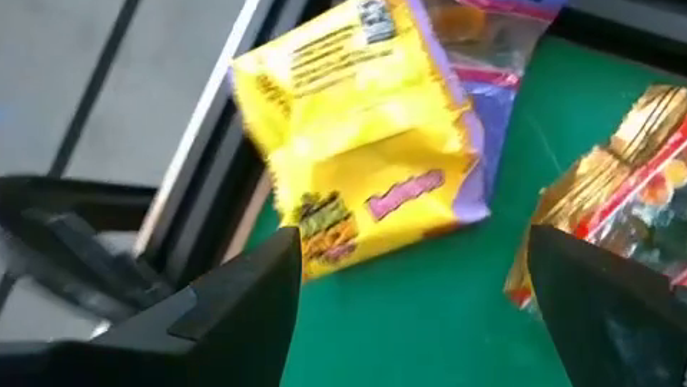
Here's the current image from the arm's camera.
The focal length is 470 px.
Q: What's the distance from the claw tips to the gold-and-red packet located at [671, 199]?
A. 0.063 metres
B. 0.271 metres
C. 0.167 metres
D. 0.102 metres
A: A.
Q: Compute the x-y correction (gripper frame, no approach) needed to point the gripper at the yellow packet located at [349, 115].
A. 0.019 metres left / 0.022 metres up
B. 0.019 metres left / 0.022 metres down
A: A.
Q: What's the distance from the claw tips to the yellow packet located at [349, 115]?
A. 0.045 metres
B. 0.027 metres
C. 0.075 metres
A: A.
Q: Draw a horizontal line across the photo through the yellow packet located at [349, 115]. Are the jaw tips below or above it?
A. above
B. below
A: B.
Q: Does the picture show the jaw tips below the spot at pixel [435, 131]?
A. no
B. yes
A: B.
